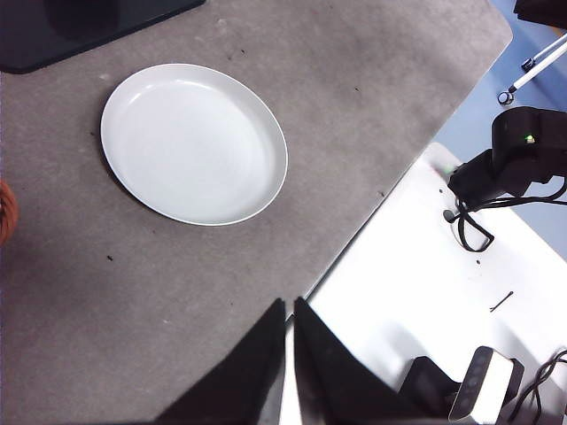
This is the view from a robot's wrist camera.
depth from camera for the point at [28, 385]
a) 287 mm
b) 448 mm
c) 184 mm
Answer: a
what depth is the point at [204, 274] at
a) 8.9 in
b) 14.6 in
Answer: b
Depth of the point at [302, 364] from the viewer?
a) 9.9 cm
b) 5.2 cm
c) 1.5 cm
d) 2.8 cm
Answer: a
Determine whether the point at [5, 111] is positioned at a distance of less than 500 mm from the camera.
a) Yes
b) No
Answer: a
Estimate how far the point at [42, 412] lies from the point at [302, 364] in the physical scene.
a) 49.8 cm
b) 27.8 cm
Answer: b
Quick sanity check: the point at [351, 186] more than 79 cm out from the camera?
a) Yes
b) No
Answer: b
